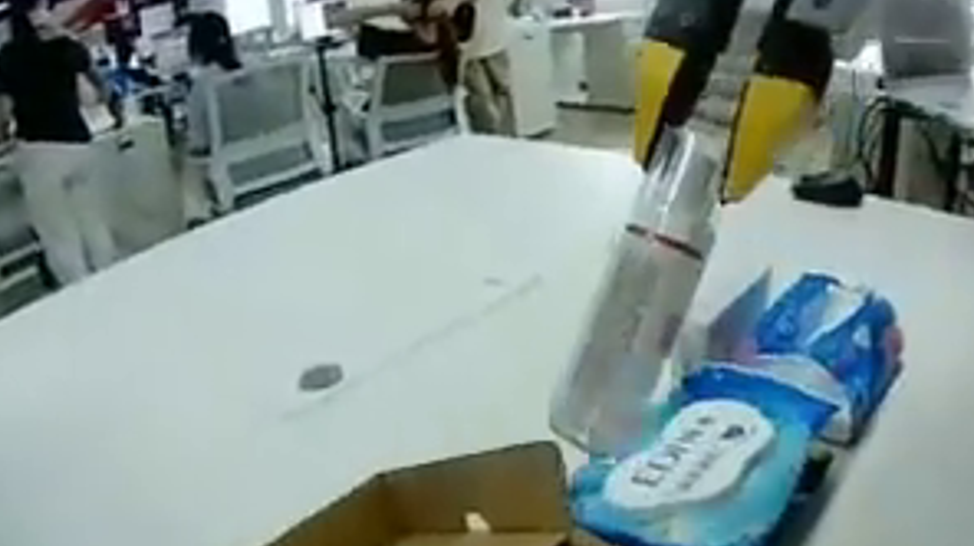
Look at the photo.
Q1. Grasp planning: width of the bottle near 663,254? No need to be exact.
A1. 3 cm

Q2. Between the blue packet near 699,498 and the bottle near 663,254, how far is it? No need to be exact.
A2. 15 cm

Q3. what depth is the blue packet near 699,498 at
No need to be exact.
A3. 34 cm

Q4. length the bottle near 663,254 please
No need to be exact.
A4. 12 cm

